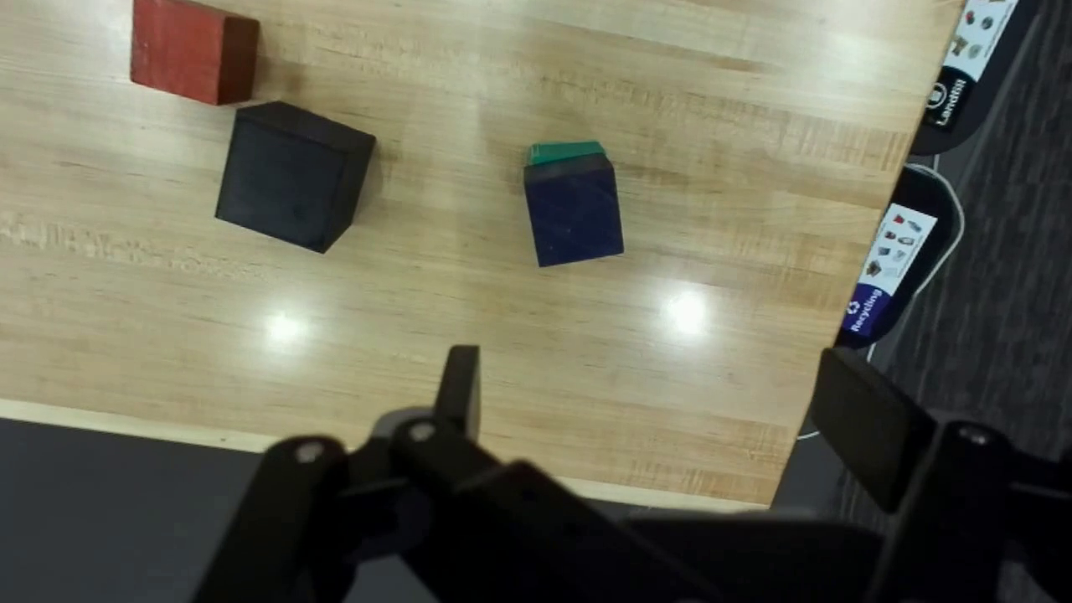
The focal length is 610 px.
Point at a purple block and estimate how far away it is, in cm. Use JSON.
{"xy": [576, 213], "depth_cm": 33.4}
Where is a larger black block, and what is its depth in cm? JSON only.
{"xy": [288, 179], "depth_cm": 35.5}
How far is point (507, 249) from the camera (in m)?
0.444
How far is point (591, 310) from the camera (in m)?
0.463
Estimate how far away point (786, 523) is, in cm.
9.4
